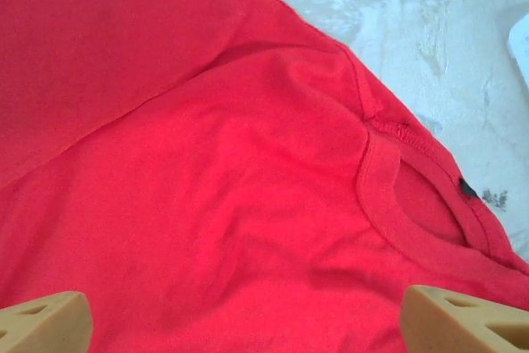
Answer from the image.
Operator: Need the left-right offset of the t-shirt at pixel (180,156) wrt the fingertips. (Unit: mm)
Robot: left by 39
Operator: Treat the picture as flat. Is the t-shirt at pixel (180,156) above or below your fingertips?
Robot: above
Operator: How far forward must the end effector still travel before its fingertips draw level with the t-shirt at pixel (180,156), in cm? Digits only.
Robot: 13.4
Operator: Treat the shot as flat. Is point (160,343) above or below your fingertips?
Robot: below
